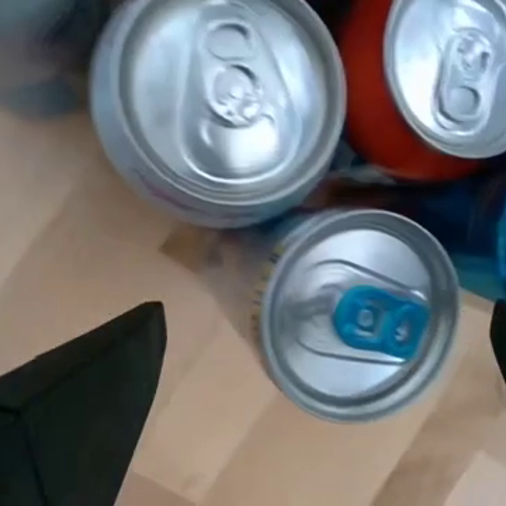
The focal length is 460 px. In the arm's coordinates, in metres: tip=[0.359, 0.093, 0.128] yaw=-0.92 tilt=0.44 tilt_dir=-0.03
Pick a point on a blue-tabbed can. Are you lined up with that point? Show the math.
Blue-tabbed can: at (360, 316)
Going straight down, the gripper lands at: (330, 332)
Error right in the image ~ 0.008 m
Error up in the image ~ 0.003 m
Image right, in the arm's axes = (cos(yaw), sin(yaw)) = (cos(-0.92), sin(-0.92)) = (0.606, -0.796)
Image up, in the arm's axes = (-sin(yaw), cos(yaw)) = (0.796, 0.606)
Move = error right * image right + error up * image up = 0.008 * (0.606, -0.796) + 0.003 * (0.796, 0.606) = (0.007, -0.005) m
New position = tip + move = (0.359, 0.093) + (0.007, -0.005) = (0.366, 0.088) m
Length of the move = sqrt(0.007**2 + (-0.005)**2) = 0.009 m
Lined up (within 0.02 m)? 0.009 < 0.02, so yes
